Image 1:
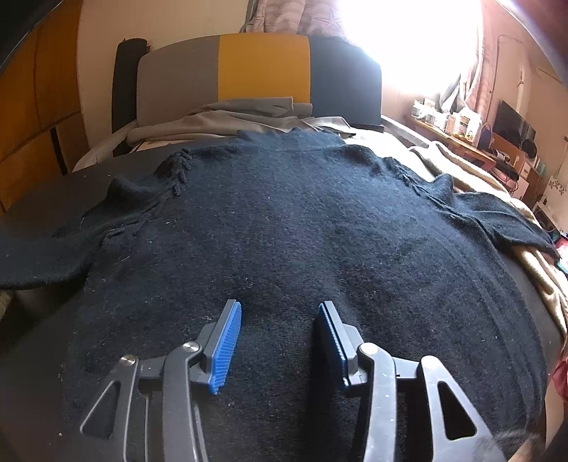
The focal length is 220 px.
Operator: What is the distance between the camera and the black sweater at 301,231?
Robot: Close to 17.3 cm.
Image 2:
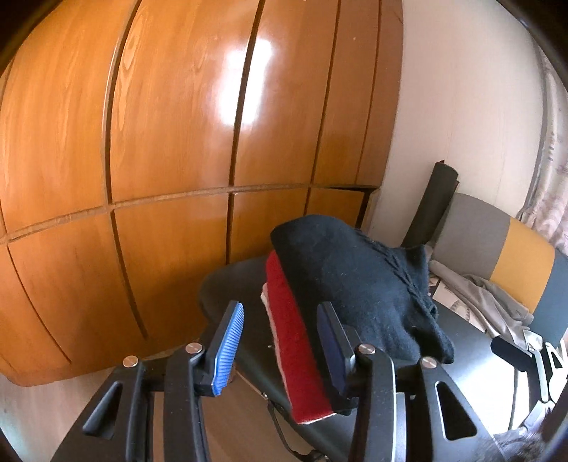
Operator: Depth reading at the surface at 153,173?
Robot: The depth is 51.1 cm.
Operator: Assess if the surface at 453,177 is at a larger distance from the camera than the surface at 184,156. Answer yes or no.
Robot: Yes.
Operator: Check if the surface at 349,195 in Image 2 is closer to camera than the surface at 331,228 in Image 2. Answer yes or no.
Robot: No.
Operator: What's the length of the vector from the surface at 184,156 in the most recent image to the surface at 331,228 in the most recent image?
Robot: Straight line: 49.1 cm.
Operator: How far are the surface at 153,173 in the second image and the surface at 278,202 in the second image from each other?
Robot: Approximately 47.7 cm.
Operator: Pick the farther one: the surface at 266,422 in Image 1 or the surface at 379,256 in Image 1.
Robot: The surface at 379,256 in Image 1 is farther.
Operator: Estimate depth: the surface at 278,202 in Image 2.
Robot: That's 83.8 cm.
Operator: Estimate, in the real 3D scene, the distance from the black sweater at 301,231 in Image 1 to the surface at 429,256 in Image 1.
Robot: Just about 11.5 cm.
